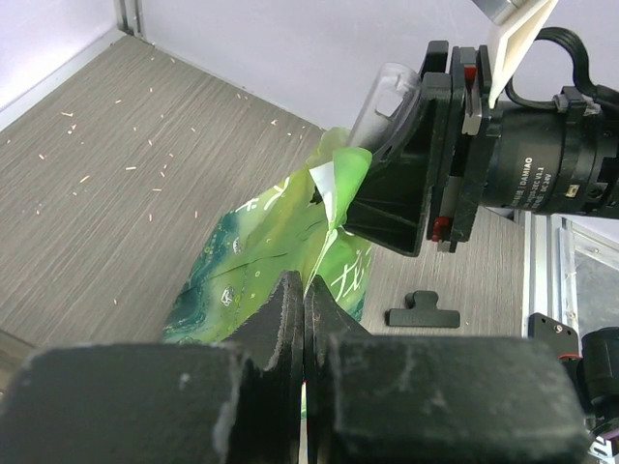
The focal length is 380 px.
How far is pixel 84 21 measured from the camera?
548 mm

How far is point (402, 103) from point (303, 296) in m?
0.128

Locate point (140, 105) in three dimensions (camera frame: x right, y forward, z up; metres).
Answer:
(-0.236, 0.524, 0.178)

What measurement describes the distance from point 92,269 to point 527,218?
63.6 centimetres

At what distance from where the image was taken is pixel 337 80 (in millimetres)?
577

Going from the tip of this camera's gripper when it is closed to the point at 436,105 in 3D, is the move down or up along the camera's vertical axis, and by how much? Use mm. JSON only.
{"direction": "up", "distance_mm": 74}

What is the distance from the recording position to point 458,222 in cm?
19.9

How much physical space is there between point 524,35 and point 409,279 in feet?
1.250

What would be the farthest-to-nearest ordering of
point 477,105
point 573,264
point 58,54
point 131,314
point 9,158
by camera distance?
point 573,264 → point 58,54 → point 9,158 → point 131,314 → point 477,105

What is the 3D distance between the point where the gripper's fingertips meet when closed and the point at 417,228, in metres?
0.094

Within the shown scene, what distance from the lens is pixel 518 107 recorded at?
0.610 ft

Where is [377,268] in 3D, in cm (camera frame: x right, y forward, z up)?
(8.8, 49.7, -4.5)

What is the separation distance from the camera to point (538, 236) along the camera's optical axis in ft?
2.006

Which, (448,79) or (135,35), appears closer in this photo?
(448,79)

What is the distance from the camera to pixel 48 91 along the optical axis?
1.635ft

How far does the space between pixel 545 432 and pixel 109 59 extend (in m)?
0.665

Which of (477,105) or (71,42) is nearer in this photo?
(477,105)

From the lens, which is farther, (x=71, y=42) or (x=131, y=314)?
(x=71, y=42)

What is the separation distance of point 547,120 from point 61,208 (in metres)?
0.464

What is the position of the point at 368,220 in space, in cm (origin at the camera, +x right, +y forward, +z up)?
(3.5, 23.4, 0.8)

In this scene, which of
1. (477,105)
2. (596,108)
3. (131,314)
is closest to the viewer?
(477,105)

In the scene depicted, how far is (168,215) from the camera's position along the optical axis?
454 millimetres

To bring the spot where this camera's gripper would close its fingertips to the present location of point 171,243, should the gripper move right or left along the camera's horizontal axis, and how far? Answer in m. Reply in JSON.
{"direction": "left", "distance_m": 0.157}

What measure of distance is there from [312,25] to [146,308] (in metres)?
0.429

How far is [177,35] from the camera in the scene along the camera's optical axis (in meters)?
0.607

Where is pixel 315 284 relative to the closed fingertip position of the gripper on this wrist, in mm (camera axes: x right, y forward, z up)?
(5, -25, 2)

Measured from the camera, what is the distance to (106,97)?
51.6cm
